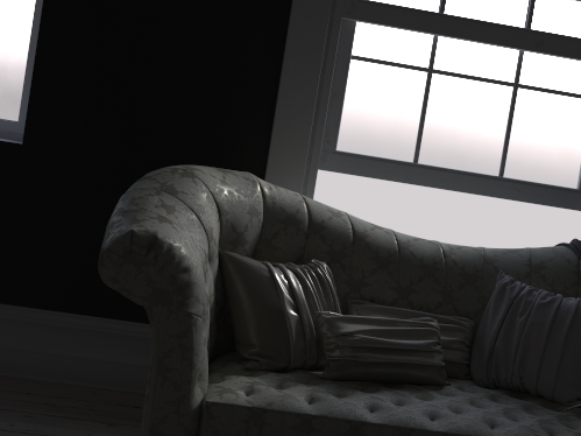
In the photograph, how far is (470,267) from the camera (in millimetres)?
4400

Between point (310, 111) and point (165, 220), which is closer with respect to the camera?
point (165, 220)

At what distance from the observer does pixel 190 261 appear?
3369 millimetres

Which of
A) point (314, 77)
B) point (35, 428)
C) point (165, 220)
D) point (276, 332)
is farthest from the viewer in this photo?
point (314, 77)

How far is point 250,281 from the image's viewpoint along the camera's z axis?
153 inches

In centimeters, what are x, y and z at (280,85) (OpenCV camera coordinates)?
(-5, -61, 478)

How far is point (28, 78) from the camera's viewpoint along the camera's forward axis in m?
5.15

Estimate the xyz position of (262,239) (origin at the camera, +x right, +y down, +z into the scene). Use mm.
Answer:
(-111, 87, 4201)

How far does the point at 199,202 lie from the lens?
3.82 metres

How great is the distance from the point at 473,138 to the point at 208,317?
1947 mm

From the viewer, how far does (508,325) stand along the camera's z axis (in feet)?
13.5

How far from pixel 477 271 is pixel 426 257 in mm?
229

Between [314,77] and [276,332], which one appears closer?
[276,332]

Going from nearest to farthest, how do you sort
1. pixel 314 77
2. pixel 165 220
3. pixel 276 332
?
pixel 165 220 < pixel 276 332 < pixel 314 77

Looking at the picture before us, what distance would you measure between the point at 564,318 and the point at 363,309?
2.62 ft

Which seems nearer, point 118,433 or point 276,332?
point 276,332

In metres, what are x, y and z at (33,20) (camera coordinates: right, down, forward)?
(-1.26, -0.97, 5.13)

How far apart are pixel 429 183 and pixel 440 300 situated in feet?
2.63

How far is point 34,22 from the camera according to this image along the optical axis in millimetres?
5134

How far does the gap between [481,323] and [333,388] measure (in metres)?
0.87

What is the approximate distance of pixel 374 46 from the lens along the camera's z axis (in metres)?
4.90

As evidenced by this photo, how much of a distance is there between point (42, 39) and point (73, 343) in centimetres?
143

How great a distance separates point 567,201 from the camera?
4978 mm
